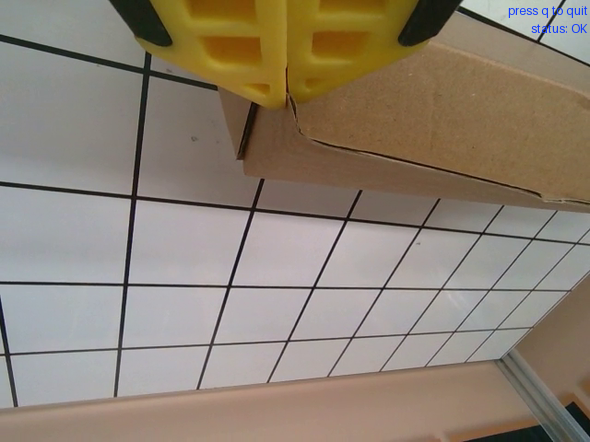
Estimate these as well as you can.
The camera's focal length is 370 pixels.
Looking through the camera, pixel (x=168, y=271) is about 14 inches away.
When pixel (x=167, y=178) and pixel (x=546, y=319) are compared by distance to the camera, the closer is pixel (x=167, y=178).
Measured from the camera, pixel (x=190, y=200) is 12 inches away.
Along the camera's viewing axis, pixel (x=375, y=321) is 20 inches out.
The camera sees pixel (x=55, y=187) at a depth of 11 inches.
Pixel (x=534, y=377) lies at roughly 28 inches from the camera.
